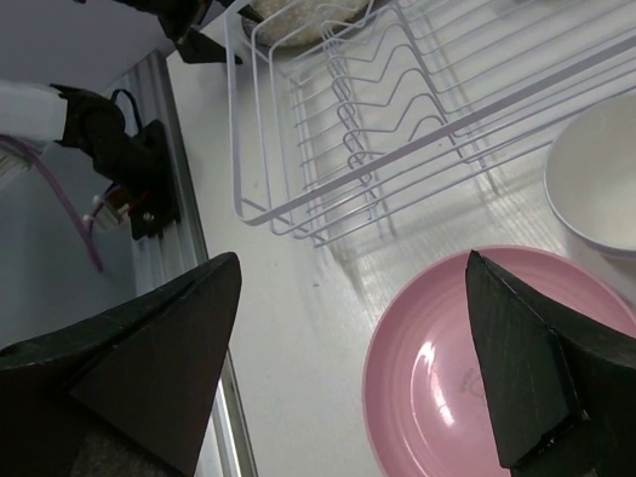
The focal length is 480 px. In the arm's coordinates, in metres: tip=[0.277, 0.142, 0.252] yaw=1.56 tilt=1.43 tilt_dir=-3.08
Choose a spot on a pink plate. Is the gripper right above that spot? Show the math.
Pink plate: at (429, 430)
Going straight down, the gripper lands at: (511, 391)
Error right in the image ≈ -0.062 m
Error up in the image ≈ -0.024 m
Image right, in the arm's axes = (cos(yaw), sin(yaw)) = (cos(1.56), sin(1.56)) = (0.011, 1.000)
Image up, in the arm's axes = (-sin(yaw), cos(yaw)) = (-1.000, 0.011)
Move = error right × image right + error up × image up = -0.062 × (0.011, 1.000) + (-0.024) × (-1.000, 0.011) = (0.023, -0.062) m
Target = tip + move = (0.277, 0.142) + (0.023, -0.062) = (0.300, 0.080) m
Distance to move = √(0.023² + (-0.062)²) = 0.066 m
Lined up (within 0.02 m)? 0.066 ≥ 0.02, so no
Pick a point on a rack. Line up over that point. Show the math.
Rack: at (462, 69)
Going straight down, the gripper lands at: (511, 391)
Error right in the image ≈ -0.004 m
Error up in the image ≈ 0.316 m
Image right, in the arm's axes = (cos(yaw), sin(yaw)) = (cos(1.56), sin(1.56)) = (0.011, 1.000)
Image up, in the arm's axes = (-sin(yaw), cos(yaw)) = (-1.000, 0.011)
Move = error right × image right + error up × image up = -0.004 × (0.011, 1.000) + 0.316 × (-1.000, 0.011) = (-0.316, -0.001) m
Target = tip + move = (0.277, 0.142) + (-0.316, -0.001) = (-0.039, 0.141) m
Distance to move = √((-0.316)² + (-0.001)²) = 0.316 m
Already lined up (within 0.02 m)? 0.316 ≥ 0.02, so no
